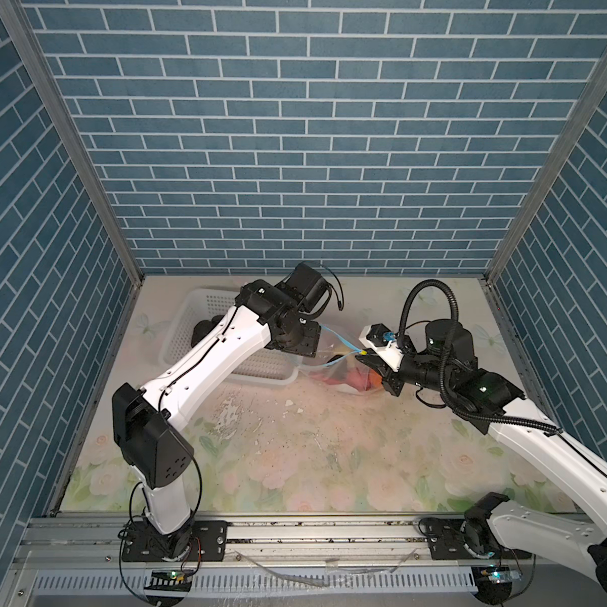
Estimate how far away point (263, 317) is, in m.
0.521
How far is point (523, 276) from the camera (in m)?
1.120
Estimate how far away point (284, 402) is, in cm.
95.2
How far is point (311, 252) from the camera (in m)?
1.200
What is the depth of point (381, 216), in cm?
109.3
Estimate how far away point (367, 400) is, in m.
0.955
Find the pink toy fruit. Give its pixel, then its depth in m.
(360, 377), 0.791 m
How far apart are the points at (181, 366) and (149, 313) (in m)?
0.723
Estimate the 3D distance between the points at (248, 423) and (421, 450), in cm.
41.8
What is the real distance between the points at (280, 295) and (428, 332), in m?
0.246
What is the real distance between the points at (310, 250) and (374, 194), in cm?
26.9
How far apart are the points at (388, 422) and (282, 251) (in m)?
0.605
